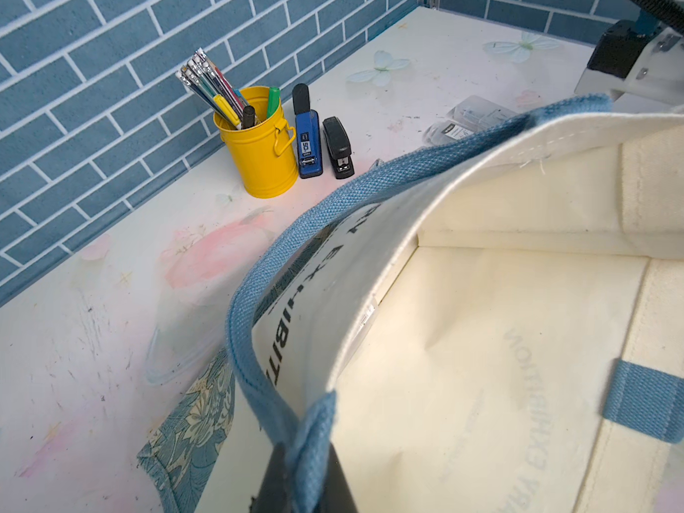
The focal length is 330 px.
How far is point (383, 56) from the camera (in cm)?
66.4
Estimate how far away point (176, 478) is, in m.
0.327
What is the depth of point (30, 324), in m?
0.484
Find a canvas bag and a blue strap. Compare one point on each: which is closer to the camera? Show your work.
Canvas bag: pixel (479, 305), depth ≈ 25.7 cm
Blue strap: pixel (654, 402), depth ≈ 19.7 cm
Depths: 19.7 < 25.7
Answer: blue strap
